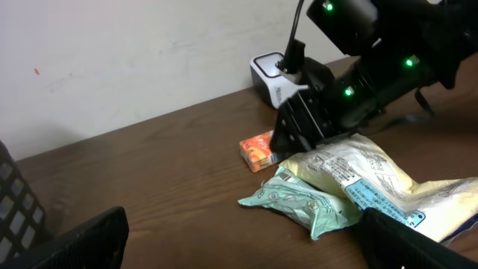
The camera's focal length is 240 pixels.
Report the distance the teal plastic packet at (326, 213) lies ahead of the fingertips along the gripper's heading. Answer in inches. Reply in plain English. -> 4.4 inches or so.
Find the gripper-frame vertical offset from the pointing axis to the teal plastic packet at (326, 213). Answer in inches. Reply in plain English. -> It's 4.1 inches down in the gripper's frame.
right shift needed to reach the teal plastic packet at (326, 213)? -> Yep
